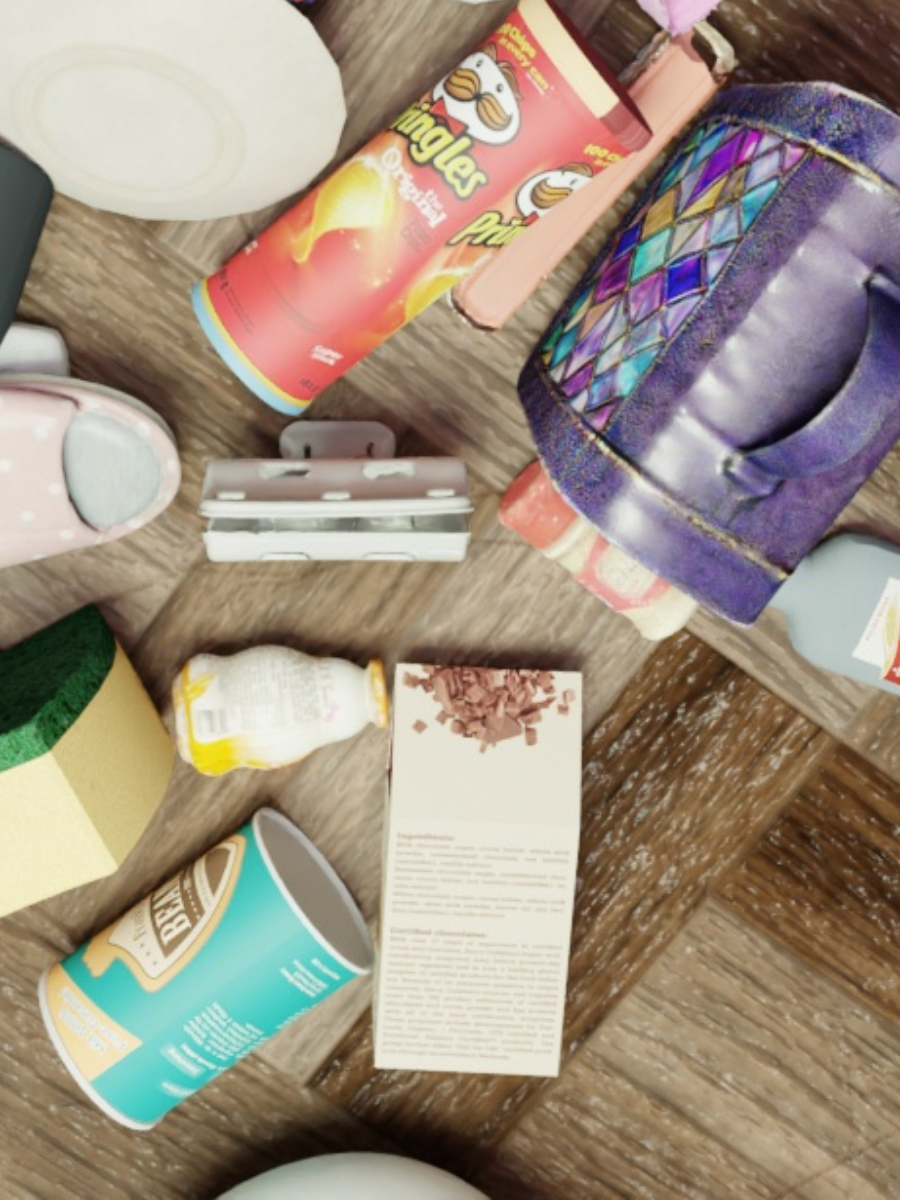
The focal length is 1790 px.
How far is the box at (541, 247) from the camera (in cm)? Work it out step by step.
Endpoints: (715, 27), (474, 327)
True size ≈ 18.7 cm
Apparent size = √((715 - 474)² + (327 - 27)²) = 385 px
Depth = focal length × true size / apparent size = 1790 × 18.7 / 385 = 86.9 cm
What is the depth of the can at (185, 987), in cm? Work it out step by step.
Endpoints: (72, 1077), (338, 875)
True size ≈ 17.3 cm
Apparent size = √((338 - 72)² + (1077 - 875)²) = 334 px
Depth = focal length × true size / apparent size = 1790 × 17.3 / 334 = 92.7 cm
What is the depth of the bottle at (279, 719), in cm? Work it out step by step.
Endpoints: (171, 720), (388, 690)
True size ≈ 11.2 cm
Apparent size = √((388 - 171)² + (720 - 690)²) = 219 px
Depth = focal length × true size / apparent size = 1790 × 11.2 / 219 = 91.5 cm
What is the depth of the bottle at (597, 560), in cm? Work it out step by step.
Endpoints: (511, 484), (676, 632)
True size ≈ 11.3 cm
Apparent size = √((676 - 511)² + (632 - 484)²) = 222 px
Depth = focal length × true size / apparent size = 1790 × 11.3 / 222 = 91.1 cm
